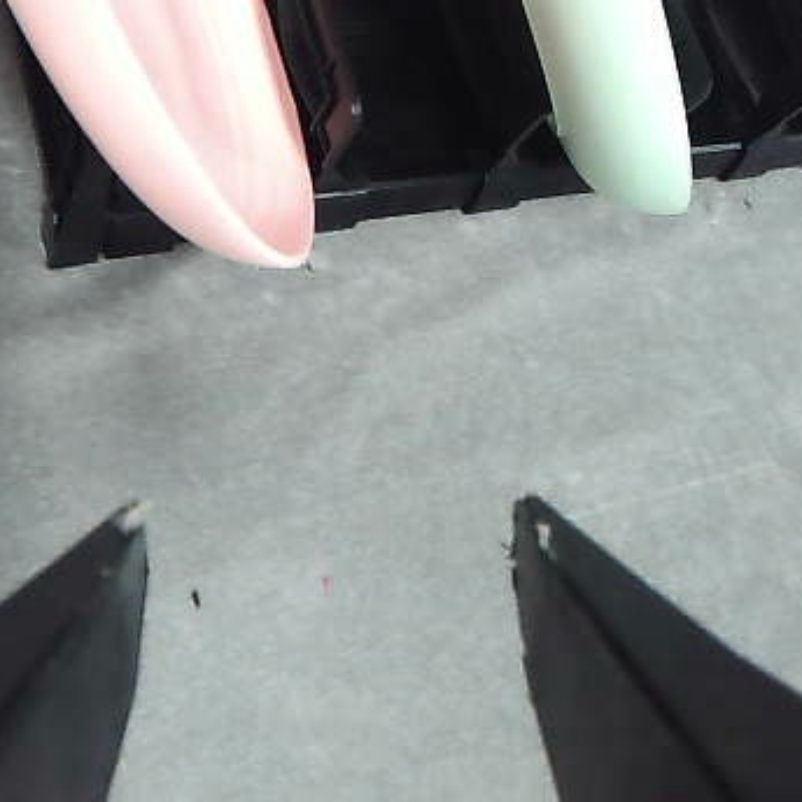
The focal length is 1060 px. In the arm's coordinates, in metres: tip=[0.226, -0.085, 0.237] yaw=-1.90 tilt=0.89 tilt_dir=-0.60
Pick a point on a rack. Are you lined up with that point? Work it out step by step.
Rack: pixel (404, 40)
Spot straight below the gripper: (98, 722)
Offset right in the image ≈ 0.091 m
Offset up in the image ≈ 0.252 m
Image right, in the arm's axes = (cos(yaw), sin(yaw)) = (cos(-1.90), sin(-1.90)) = (-0.323, -0.946)
Image up, in the arm's axes = (-sin(yaw), cos(yaw)) = (0.946, -0.323)
Move = offset right * image right + offset up * image up = 0.091 * (-0.323, -0.946) + 0.252 * (0.946, -0.323) = (0.209, -0.167) m
New position = tip + move = (0.226, -0.085) + (0.209, -0.167) = (0.435, -0.252) m
Distance to move = sqrt(0.209^2 + (-0.167)^2) = 0.268 m
Lined up (within 0.02 m)? 0.268 >= 0.02, so no
